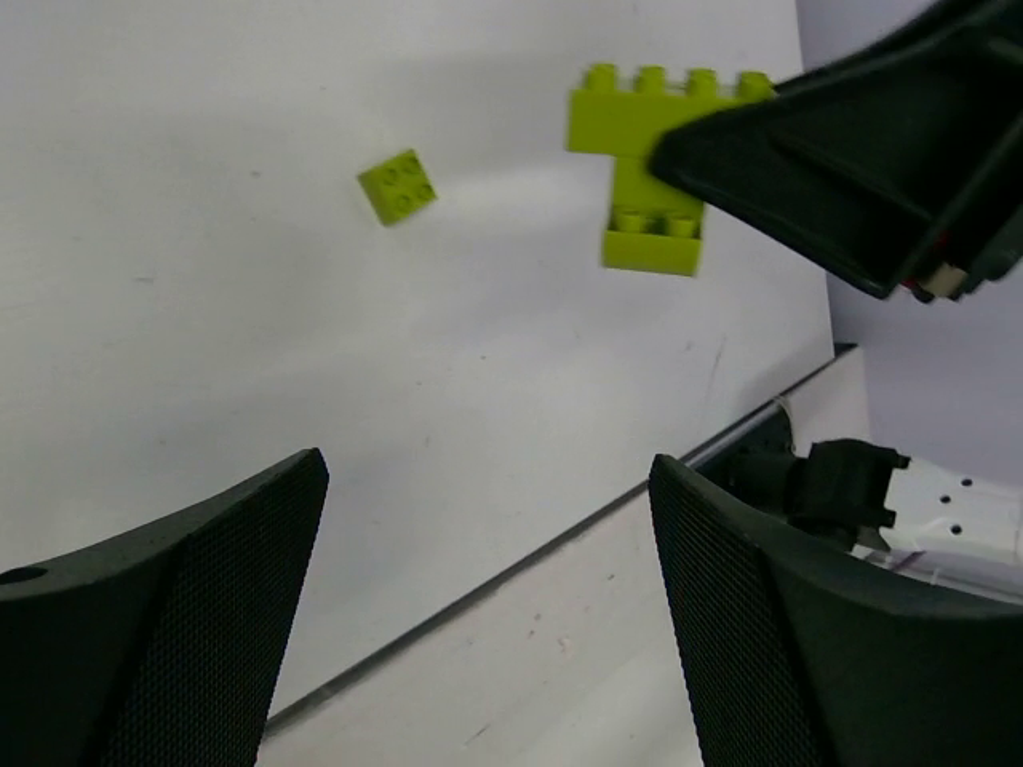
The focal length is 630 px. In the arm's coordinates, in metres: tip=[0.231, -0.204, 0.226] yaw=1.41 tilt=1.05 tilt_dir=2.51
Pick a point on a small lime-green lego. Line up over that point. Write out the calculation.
Small lime-green lego: pixel (400, 190)
Spot straight below the gripper: (236, 418)
Offset right in the image ≈ 0.080 m
Offset up in the image ≈ 0.127 m
Image right, in the arm's axes = (cos(yaw), sin(yaw)) = (cos(1.41), sin(1.41)) = (0.160, 0.987)
Image up, in the arm's axes = (-sin(yaw), cos(yaw)) = (-0.987, 0.160)
Move = offset right · image right + offset up · image up = 0.080 · (0.160, 0.987) + 0.127 · (-0.987, 0.160) = (-0.113, 0.099) m
New position = tip + move = (0.231, -0.204) + (-0.113, 0.099) = (0.118, -0.105) m
Length of the move = √((-0.113)² + 0.099²) = 0.150 m
Already lined up (within 0.02 m)? 0.150 ≥ 0.02, so no
